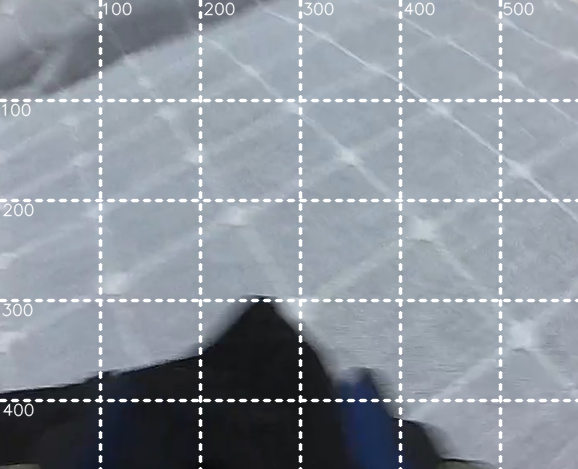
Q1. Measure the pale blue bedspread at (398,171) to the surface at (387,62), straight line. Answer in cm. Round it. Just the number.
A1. 11

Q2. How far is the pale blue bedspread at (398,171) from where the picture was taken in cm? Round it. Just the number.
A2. 26

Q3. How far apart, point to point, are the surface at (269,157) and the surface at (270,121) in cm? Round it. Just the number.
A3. 4

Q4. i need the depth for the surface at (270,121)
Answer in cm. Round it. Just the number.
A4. 31

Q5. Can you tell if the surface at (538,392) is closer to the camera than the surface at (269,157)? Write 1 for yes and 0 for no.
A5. 1

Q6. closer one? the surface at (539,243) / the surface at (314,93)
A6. surface at (539,243)

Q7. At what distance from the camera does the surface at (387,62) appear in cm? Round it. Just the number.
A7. 33

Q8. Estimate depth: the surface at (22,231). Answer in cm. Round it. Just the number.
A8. 29

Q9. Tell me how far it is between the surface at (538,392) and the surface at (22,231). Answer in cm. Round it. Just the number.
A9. 30

